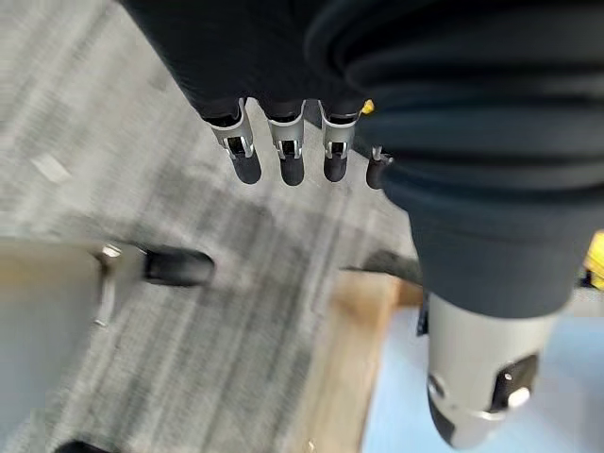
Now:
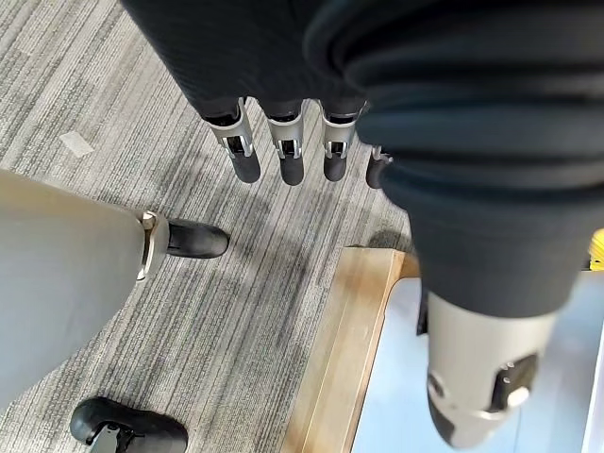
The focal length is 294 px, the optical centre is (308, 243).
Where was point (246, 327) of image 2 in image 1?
[235, 359]
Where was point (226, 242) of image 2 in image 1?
[210, 266]
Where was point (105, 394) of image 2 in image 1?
[83, 437]
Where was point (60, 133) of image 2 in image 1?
[34, 158]
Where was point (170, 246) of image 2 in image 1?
[148, 276]
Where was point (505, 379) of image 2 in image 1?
on the gripper
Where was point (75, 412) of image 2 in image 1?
out of view
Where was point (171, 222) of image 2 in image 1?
[150, 249]
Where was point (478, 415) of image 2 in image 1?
on the gripper
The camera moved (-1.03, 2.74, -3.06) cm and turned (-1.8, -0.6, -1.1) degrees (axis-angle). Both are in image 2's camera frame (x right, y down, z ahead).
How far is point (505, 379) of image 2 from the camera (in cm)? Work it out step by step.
Match in image 1: it moves with the camera, so can't triangulate
Depth ≈ 7.0 cm
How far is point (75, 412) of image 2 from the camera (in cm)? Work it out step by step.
Match in image 1: out of view, so can't triangulate
Depth ≈ 48.1 cm
